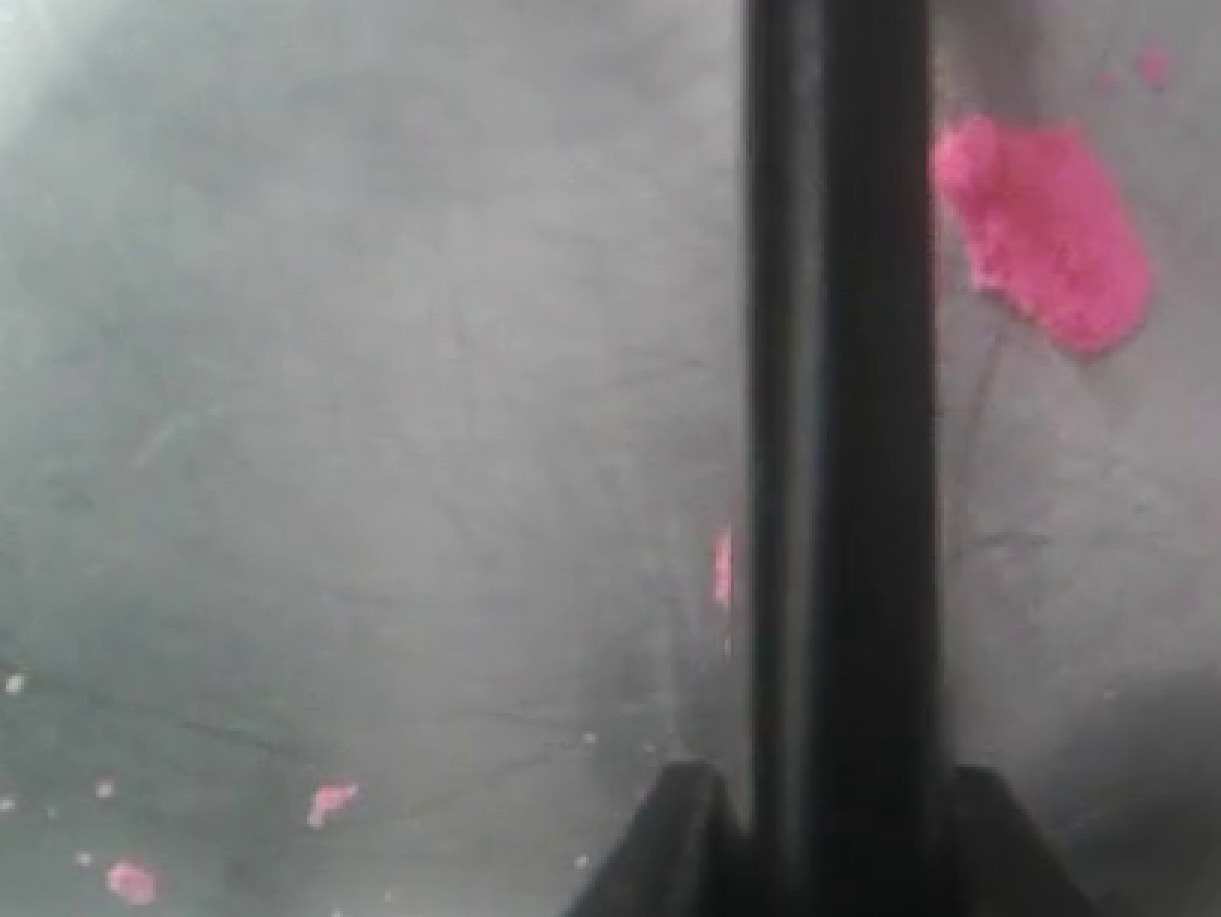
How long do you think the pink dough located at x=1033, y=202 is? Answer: about 21 mm
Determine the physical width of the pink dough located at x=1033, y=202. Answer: about 13 mm
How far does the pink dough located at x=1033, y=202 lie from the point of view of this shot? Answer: about 123 mm
